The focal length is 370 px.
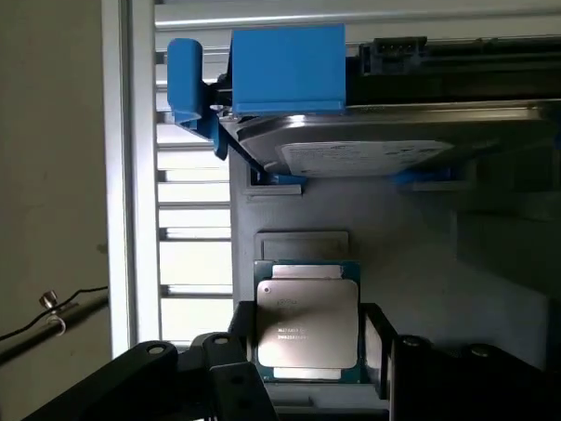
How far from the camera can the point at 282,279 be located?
0.489 ft

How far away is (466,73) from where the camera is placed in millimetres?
84

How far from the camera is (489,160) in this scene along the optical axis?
0.226 meters

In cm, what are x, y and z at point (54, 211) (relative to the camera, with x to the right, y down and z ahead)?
(-71.1, 0.3, 113.5)

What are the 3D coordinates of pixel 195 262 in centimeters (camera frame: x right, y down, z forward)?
(-5.8, 3.6, 24.9)

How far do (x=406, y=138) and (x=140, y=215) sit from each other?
196mm

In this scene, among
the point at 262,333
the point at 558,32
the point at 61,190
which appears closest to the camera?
the point at 262,333

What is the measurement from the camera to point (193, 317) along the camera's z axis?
25.1cm

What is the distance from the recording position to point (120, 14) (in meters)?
0.244

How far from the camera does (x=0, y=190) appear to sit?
3.785 ft

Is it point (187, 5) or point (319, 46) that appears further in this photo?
point (187, 5)

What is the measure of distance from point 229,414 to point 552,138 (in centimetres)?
12.0

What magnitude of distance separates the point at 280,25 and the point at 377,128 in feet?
0.582

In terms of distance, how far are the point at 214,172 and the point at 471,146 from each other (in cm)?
16.2

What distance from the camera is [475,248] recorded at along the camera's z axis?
205 millimetres

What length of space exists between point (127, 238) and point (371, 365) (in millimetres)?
187

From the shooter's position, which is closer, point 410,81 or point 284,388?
point 410,81

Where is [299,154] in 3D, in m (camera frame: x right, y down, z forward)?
(0.007, -0.021, 0.137)

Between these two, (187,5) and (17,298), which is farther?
(17,298)

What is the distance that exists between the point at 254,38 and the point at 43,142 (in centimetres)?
129.6

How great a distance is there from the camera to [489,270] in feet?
0.621

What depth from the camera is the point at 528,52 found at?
3.28 inches

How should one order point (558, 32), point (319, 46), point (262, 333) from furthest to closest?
point (558, 32) → point (262, 333) → point (319, 46)
